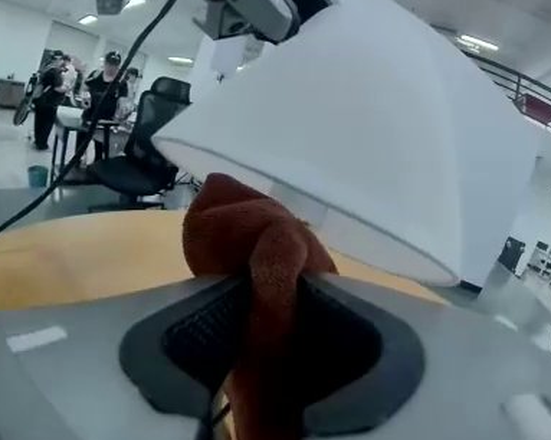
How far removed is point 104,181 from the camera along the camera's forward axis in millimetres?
1047

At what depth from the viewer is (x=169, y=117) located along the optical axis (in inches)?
52.45

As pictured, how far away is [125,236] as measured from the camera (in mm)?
345

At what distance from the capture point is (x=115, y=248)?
12.29 inches

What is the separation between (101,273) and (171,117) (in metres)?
1.434

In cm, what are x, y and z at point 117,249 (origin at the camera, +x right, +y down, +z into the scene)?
(-25.1, 5.8, 31.1)

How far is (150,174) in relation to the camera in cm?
131.7

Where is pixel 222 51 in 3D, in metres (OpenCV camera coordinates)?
(-0.491, -1.466, 1.504)

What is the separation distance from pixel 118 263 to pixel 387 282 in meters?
0.554

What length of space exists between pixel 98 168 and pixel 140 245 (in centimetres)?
119.0

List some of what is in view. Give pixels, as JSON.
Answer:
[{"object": "red-brown cloth", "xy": [276, 286]}]

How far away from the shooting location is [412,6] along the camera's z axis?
3247mm

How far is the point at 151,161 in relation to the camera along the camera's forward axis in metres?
1.458

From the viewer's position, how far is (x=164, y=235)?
39.8 cm

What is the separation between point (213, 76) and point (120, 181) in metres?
1.581
